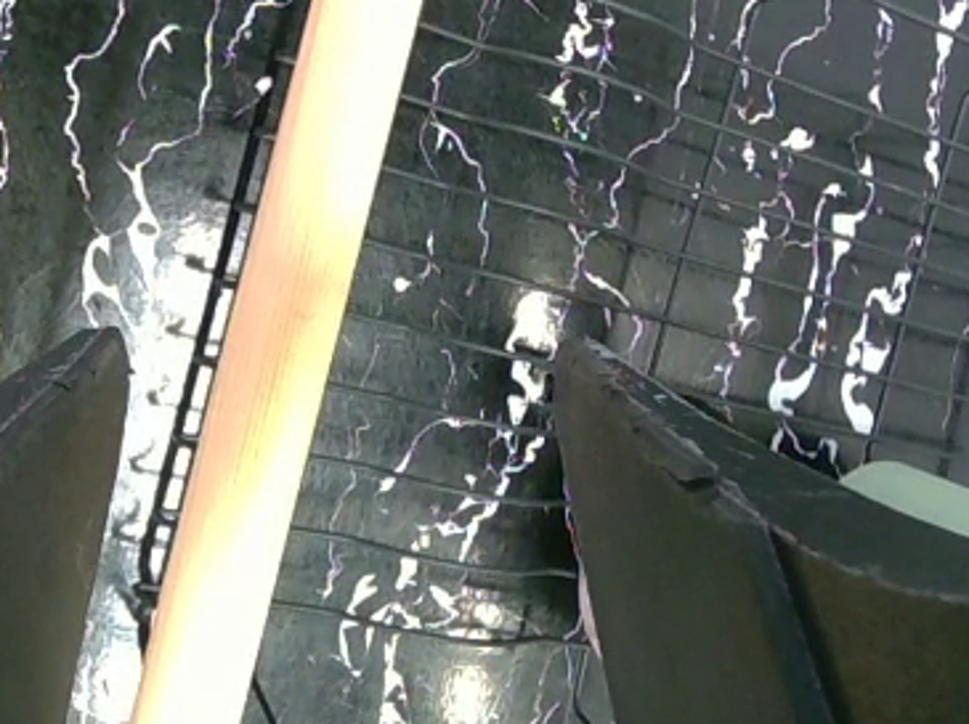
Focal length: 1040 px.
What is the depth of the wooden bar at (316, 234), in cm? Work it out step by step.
Physical span ≈ 1.9 cm
Opposite edges: (255, 219), (360, 246)
Apparent span = sqrt((360 - 255)^2 + (246 - 219)^2) = 108 px
Depth = focal length * physical span / apparent span = 1040 * 1.9 / 108 = 18.3 cm
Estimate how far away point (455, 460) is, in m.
0.40
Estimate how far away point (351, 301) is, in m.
0.39
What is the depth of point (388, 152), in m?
0.39
